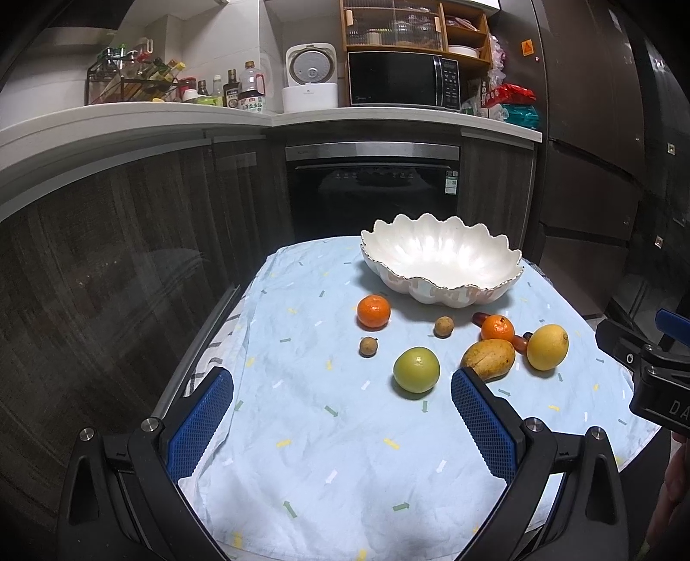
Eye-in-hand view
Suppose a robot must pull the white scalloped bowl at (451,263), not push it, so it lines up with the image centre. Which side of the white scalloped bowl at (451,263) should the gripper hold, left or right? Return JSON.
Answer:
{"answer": "left"}
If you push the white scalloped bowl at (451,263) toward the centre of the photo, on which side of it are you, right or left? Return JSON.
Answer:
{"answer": "right"}
